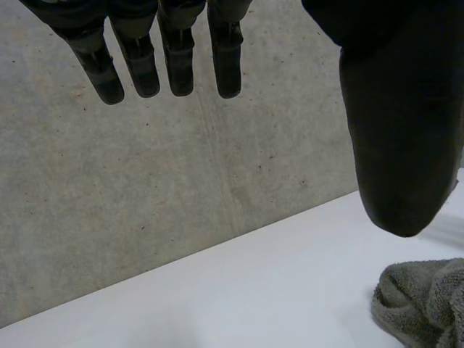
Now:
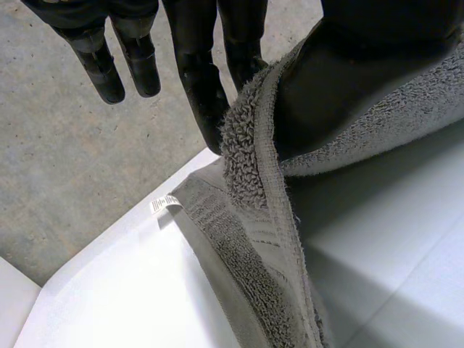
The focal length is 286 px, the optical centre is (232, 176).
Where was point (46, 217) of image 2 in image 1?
[14, 274]
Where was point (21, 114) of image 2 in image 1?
[39, 177]
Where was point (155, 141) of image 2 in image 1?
[147, 235]
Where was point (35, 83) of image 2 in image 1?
[65, 155]
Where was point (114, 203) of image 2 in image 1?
[84, 279]
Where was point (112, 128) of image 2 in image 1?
[113, 212]
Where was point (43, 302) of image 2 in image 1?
out of view
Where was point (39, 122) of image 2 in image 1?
[52, 188]
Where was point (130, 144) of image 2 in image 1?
[124, 231]
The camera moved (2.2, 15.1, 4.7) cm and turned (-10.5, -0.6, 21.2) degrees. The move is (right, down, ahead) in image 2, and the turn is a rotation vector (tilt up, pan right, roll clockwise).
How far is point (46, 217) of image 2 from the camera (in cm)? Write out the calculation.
In image 1: (14, 274)
Lens distortion: small
Without the rotation = (14, 274) rotated by (10.5, 0.6, -21.2) degrees = (70, 284)
Shift in y = 284 − 217 = 67 px
Pixels from centre = 284 − 176 = 108 px
Depth = (focal length × move down − pixels from centre × move ahead) / shift = (286 × 15.1 − 108 × 4.7) / 67 = (4318.6 − 507.6) / 67 = 3811 / 67 = 56.9 cm
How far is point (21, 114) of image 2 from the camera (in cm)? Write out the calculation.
In image 1: (39, 177)
Lens distortion: small
Without the rotation = (39, 177) rotated by (10.5, 0.6, -21.2) degrees = (48, 194)
Shift in y = 194 − 114 = 80 px
Pixels from centre = 194 − 176 = 18 px
Depth = (focal length × move down − pixels from centre × move ahead) / shift = (286 × 15.1 − 18 × 4.7) / 80 = (4318.6 − 84.6) / 80 = 4234 / 80 = 52.9 cm
